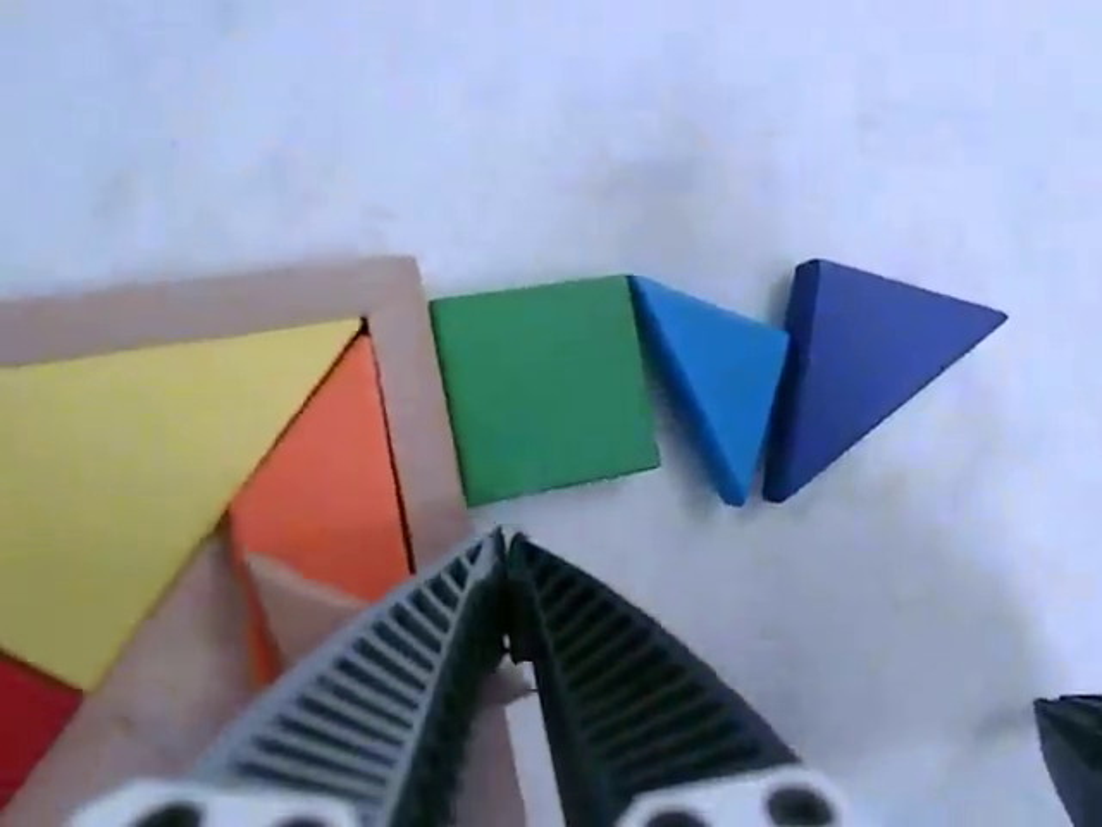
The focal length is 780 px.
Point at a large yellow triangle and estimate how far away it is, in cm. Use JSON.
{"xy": [128, 448], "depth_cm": 11.3}
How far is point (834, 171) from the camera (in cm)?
14.7
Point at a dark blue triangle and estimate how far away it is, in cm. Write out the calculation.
Location: (873, 336)
Edge pixels: (792, 292), (890, 412)
Size in the image = √((890 − 792)² + (412 − 292)²) = 155 px
Real size ≈ 2.8 cm
Depth = focal length × real size ÷ size in the image = 780 × 2.8 ÷ 155 = 14.1 cm
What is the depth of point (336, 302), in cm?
12.2
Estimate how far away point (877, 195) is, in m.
0.149
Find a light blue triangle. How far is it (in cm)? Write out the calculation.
Location: (720, 360)
Edge pixels: (674, 397), (785, 343)
Size in the image = √((785 − 674)² + (397 − 343)²) = 123 px
Real size ≈ 2.2 cm
Depth = focal length × real size ÷ size in the image = 780 × 2.2 ÷ 123 = 14.0 cm
